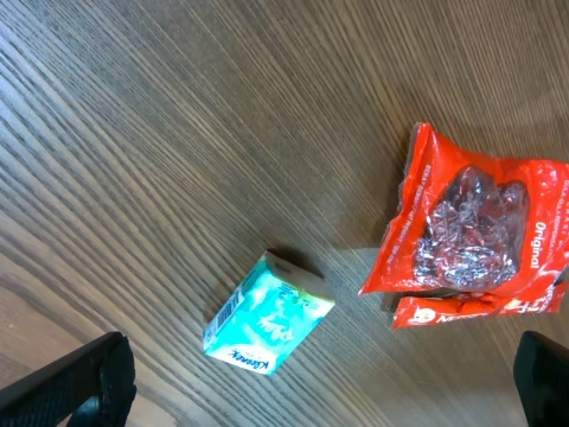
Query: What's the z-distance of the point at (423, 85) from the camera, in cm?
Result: The point at (423, 85) appears at a camera distance of 20.8 cm.
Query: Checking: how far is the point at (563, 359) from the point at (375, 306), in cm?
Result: A straight line from the point at (563, 359) to the point at (375, 306) would be 21.5 cm long.
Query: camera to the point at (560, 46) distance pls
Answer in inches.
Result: The camera sees the point at (560, 46) at a depth of 8.1 in.
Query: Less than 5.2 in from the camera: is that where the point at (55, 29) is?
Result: No.
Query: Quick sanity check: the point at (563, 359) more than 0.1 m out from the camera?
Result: No.
